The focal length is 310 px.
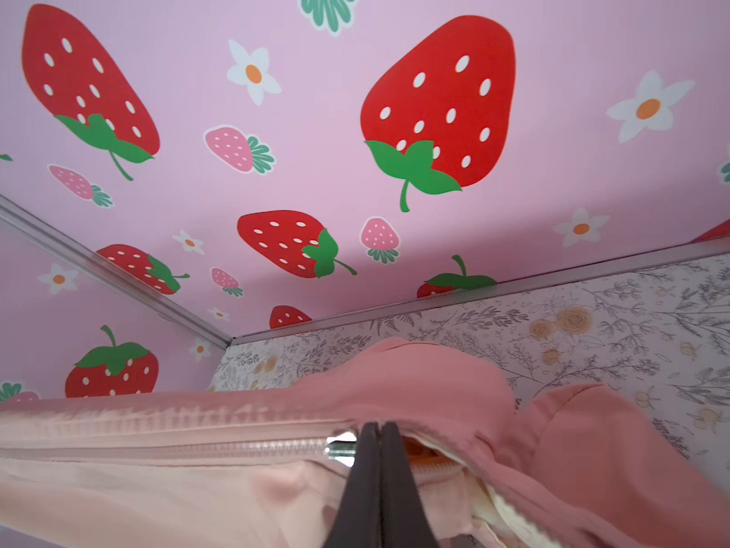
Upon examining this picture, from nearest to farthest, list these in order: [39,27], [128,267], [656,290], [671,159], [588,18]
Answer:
1. [588,18]
2. [671,159]
3. [656,290]
4. [39,27]
5. [128,267]

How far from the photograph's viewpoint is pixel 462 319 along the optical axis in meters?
0.485

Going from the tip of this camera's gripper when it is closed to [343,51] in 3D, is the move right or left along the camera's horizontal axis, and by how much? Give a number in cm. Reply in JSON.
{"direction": "left", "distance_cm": 2.5}

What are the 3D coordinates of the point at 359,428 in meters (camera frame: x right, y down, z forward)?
(-0.002, 0.054, 0.117)

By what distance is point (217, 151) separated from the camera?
0.446 metres

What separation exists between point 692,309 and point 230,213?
2.116 feet

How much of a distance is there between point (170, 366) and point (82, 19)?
0.710m

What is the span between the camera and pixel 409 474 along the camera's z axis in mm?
72

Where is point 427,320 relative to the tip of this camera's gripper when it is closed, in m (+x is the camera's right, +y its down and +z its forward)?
(0.105, 0.026, 0.430)

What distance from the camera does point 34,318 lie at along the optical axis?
0.660 metres

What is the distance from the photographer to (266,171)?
0.452 metres

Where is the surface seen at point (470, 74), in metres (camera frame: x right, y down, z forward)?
(0.106, -0.187, 0.298)

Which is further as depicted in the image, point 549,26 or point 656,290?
point 656,290

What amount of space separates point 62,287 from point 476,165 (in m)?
0.868

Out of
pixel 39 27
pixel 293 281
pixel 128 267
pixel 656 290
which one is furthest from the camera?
pixel 128 267

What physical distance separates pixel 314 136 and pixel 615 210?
1.269 ft

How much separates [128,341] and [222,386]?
9.44 inches

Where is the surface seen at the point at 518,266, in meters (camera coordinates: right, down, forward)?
(0.241, -0.011, 0.467)

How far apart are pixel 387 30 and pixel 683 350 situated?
0.428 metres

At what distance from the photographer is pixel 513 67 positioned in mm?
284

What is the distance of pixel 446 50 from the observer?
0.941 feet

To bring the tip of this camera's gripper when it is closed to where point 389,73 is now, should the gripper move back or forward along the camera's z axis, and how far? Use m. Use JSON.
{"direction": "forward", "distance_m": 0.220}

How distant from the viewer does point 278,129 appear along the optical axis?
1.301 feet

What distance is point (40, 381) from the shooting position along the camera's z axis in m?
0.648

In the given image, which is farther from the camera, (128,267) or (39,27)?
(128,267)

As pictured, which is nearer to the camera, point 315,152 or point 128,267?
point 315,152

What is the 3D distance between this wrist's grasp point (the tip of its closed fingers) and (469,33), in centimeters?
32.5
